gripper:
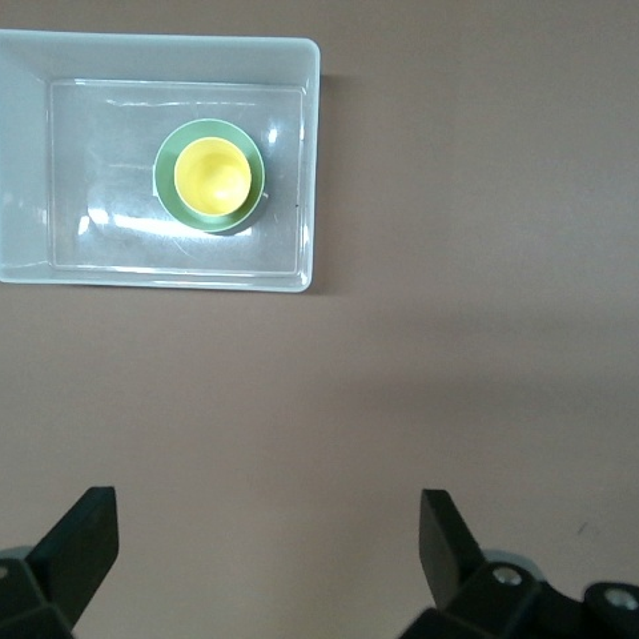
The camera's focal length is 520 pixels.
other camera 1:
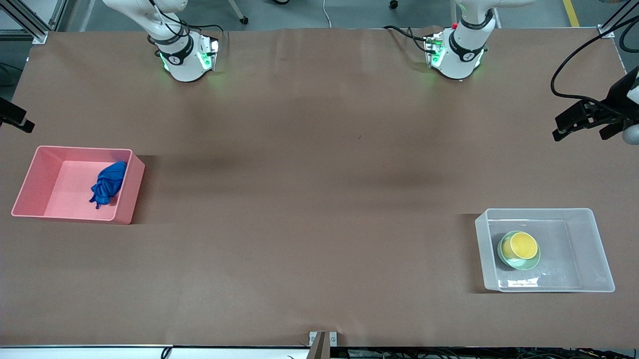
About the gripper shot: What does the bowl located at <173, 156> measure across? ~0.120 meters.
